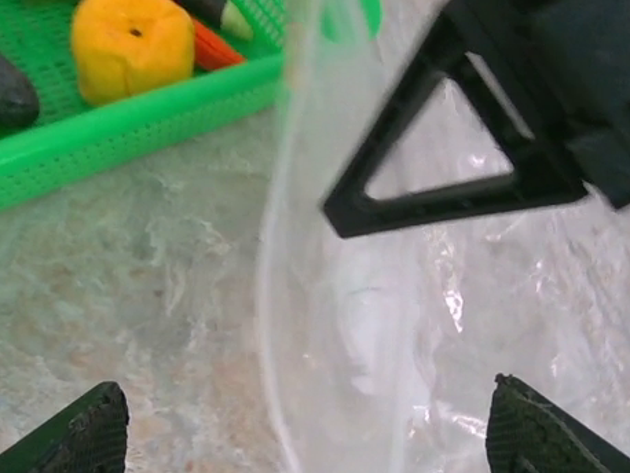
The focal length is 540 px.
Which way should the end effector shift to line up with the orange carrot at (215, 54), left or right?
Going by the photo, left.
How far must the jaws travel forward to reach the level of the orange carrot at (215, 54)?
Looks like 0.31 m.
